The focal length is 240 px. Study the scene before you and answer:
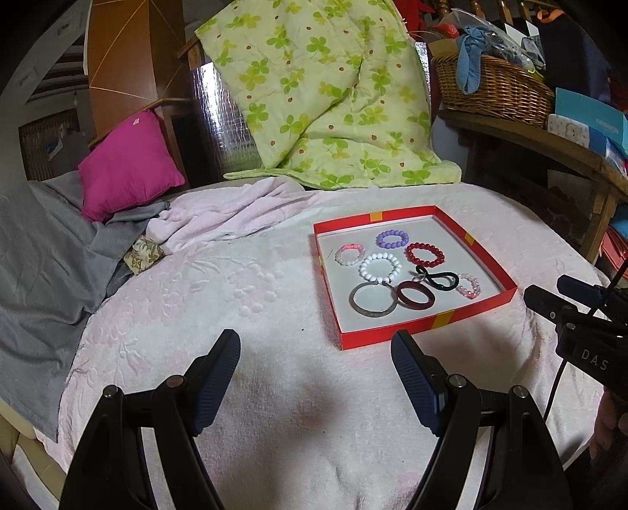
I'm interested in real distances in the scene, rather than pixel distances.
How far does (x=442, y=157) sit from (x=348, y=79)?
22.47 inches

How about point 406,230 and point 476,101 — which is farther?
point 476,101

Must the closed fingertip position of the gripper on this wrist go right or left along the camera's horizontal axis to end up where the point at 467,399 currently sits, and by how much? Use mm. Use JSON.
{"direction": "right", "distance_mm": 52}

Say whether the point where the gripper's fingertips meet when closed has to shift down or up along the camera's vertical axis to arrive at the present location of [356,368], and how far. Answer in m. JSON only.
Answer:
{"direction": "down", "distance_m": 0.073}

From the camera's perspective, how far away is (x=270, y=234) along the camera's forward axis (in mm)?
537

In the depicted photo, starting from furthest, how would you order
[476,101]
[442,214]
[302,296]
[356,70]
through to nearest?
1. [356,70]
2. [476,101]
3. [442,214]
4. [302,296]

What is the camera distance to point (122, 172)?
1.761 feet

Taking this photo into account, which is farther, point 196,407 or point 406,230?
point 406,230

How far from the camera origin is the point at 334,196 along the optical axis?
0.645 meters

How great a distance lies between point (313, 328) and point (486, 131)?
87.0 cm

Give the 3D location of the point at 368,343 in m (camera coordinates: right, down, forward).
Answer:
(0.062, 0.084, 0.261)

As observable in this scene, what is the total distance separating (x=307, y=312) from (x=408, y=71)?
1004 millimetres

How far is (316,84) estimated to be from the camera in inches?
27.39

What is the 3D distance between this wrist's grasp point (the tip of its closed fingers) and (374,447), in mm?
149

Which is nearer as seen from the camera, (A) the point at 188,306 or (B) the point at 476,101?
(A) the point at 188,306

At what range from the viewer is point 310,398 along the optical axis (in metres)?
0.224

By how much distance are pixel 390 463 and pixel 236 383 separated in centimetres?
18.7

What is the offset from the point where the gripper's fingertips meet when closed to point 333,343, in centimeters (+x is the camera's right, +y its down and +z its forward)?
(2.4, 5.4, 14.7)

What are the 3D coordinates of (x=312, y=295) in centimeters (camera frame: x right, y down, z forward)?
(-0.3, 3.9, 35.1)

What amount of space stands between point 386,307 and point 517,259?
30.2cm

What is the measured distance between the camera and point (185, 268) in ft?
1.521

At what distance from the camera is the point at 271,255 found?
44.4cm

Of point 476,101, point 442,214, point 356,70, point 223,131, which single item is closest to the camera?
point 442,214

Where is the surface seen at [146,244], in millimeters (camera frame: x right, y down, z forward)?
(-456, -69, 542)

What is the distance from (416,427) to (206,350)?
26.7 cm

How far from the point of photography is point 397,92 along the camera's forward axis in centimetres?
74.1

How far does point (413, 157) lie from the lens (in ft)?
2.516
